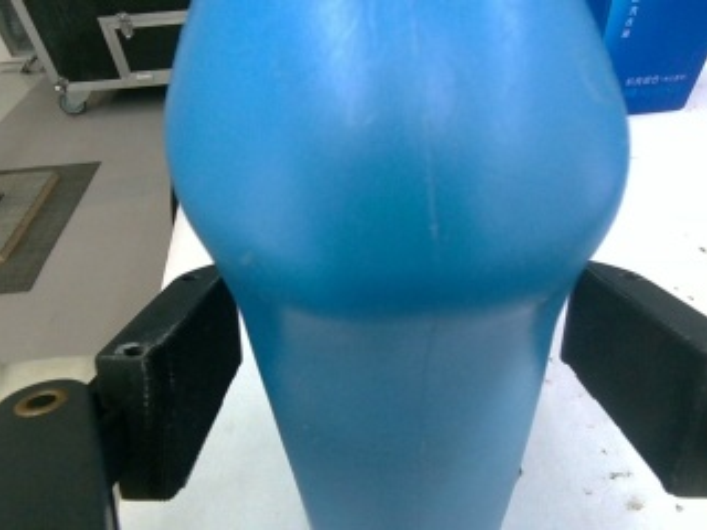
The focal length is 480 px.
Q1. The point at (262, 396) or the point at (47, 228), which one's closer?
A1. point at (262, 396)

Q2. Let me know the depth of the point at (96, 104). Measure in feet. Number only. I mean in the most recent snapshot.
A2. 6.4

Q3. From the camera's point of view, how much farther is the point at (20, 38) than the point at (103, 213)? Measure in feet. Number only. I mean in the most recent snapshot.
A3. 3.2

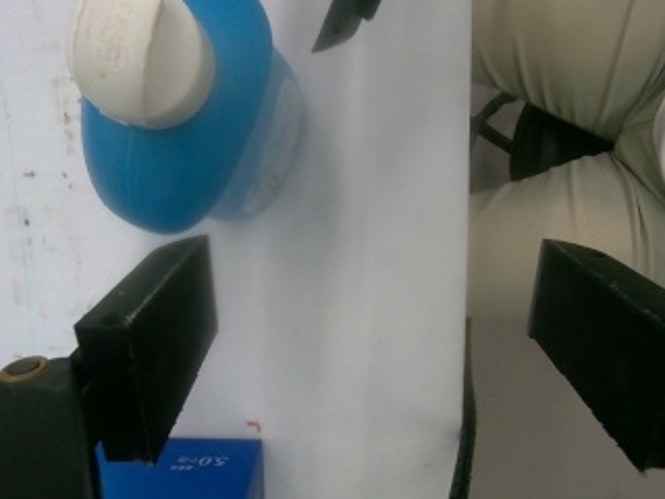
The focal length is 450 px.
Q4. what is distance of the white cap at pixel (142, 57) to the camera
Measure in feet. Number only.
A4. 0.3

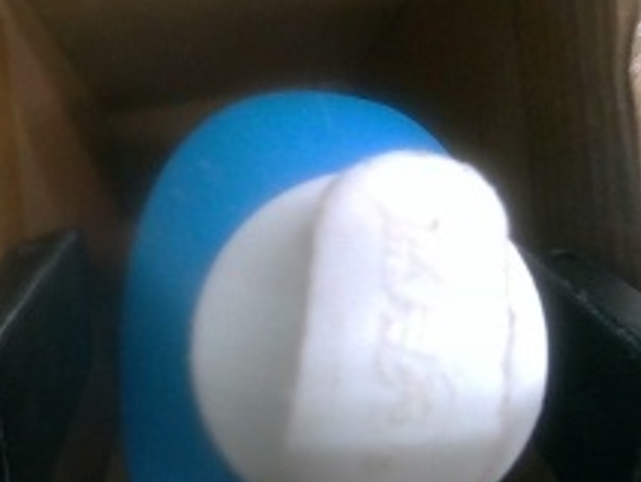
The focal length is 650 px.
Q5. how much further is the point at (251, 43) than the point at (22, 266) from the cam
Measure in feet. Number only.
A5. 0.3

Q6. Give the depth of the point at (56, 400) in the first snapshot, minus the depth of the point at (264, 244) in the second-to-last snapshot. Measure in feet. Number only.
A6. -0.8

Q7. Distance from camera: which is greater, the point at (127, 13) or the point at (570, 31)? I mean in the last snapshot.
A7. point at (127, 13)

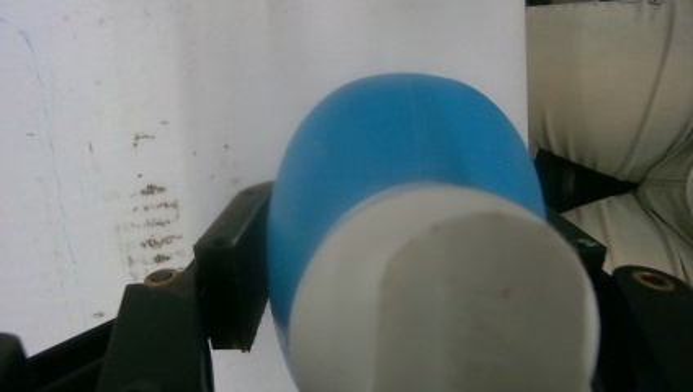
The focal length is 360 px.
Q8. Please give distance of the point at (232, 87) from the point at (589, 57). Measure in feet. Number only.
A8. 1.0

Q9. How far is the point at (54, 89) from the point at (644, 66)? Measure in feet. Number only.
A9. 1.5

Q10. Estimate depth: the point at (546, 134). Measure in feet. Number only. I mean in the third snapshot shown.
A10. 0.4

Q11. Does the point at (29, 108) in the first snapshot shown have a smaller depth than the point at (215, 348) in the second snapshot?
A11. Nope

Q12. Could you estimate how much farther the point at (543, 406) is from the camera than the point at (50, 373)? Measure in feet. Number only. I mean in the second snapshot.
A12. 3.1

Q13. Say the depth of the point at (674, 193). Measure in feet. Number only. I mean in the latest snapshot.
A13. 1.1

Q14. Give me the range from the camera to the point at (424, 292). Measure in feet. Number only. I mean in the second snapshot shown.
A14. 1.0

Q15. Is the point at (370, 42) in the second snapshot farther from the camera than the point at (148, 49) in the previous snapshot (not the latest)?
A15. Yep

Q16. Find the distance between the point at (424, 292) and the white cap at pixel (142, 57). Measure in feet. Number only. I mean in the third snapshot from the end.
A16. 0.8

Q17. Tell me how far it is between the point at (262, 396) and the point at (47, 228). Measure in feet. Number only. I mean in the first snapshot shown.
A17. 4.7

